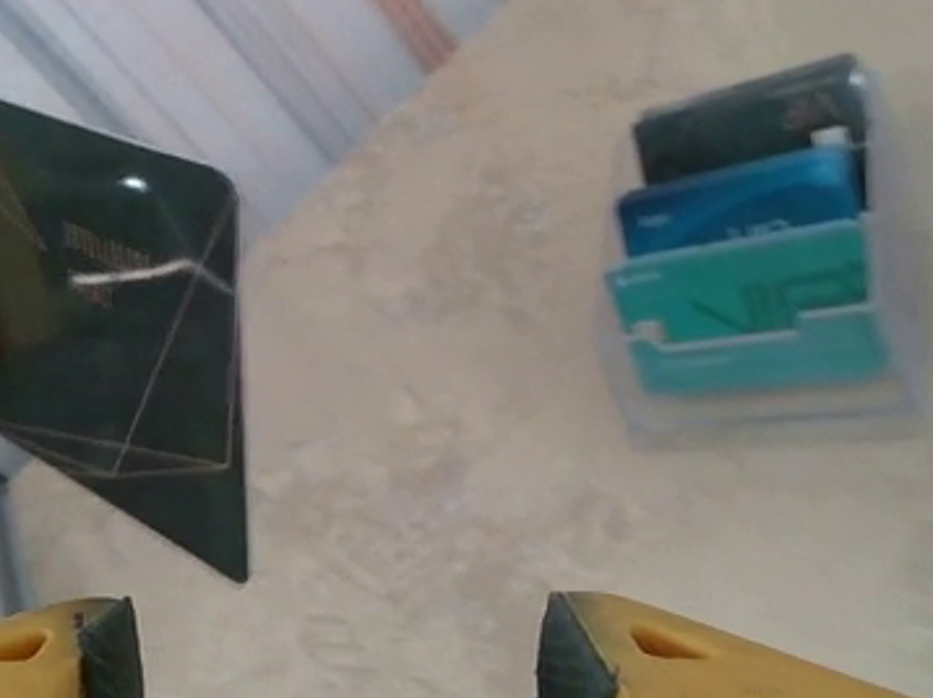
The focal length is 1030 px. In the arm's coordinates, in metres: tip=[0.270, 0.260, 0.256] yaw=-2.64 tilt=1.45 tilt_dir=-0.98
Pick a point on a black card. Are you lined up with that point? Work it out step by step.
Black card: pixel (66, 306)
Where the gripper would land, going straight down: below the picture
Offset right in the picture ≈ -0.026 m
Offset up in the picture ≈ 0.045 m
Picture right, in the arm's axes = (cos(yaw), sin(yaw)) = (cos(-2.64), sin(-2.64)) = (-0.877, -0.481)
Picture up, in the arm's axes = (-sin(yaw), cos(yaw)) = (0.481, -0.877)
Move = offset right × picture right + offset up × picture up = -0.026 × (-0.877, -0.481) + 0.045 × (0.481, -0.877) = (0.044, -0.027) m
Goal = tip + move = (0.270, 0.260) + (0.044, -0.027) = (0.314, 0.233) m
Length of the move = √(0.044² + (-0.027)²) = 0.052 m
Lined up (within 0.02 m)? 0.052 ≥ 0.02, so no
